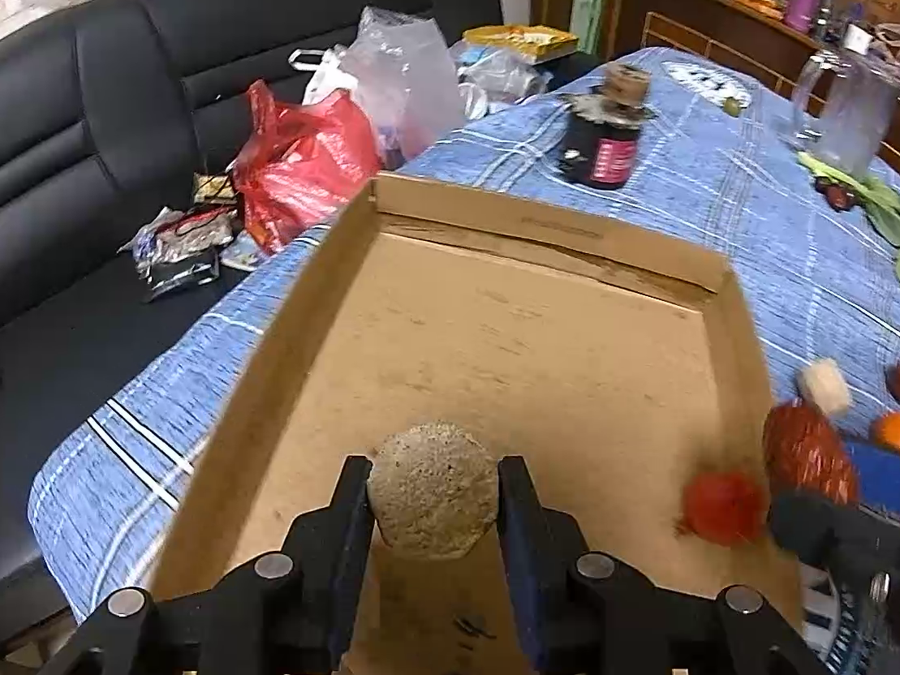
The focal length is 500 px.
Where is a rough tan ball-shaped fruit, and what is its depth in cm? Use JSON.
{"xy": [432, 500], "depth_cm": 10.2}
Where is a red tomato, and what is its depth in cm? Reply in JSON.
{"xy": [722, 506], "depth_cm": 15.7}
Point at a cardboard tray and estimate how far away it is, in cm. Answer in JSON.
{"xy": [540, 330], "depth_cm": 23.6}
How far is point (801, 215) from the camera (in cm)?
34.2
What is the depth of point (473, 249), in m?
0.27
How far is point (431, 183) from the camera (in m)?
0.25
